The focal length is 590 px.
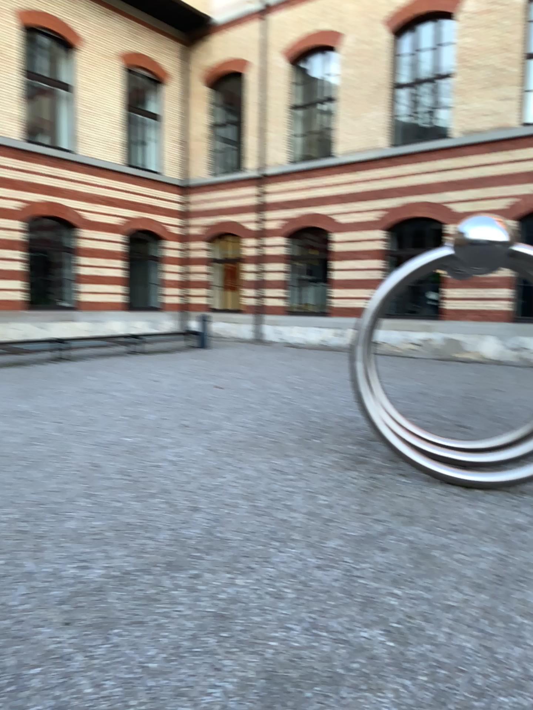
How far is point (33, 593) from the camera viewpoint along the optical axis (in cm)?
297

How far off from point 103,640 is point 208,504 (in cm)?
166

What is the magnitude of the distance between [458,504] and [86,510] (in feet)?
8.81

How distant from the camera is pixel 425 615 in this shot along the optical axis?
9.34ft

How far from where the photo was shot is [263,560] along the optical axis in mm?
3381

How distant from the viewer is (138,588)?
120 inches

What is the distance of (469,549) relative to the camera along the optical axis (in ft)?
11.8

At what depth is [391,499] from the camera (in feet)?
14.6

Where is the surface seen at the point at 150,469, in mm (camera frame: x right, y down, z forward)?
(-973, 1025, 4941)

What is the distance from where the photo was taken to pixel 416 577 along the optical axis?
3229 millimetres

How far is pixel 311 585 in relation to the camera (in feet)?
10.2

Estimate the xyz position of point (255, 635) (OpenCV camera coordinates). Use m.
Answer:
(-0.05, 1.31, 2.67)

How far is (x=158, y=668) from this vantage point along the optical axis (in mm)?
2434

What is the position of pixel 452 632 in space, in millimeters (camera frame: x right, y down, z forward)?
(867, 1322, 2717)
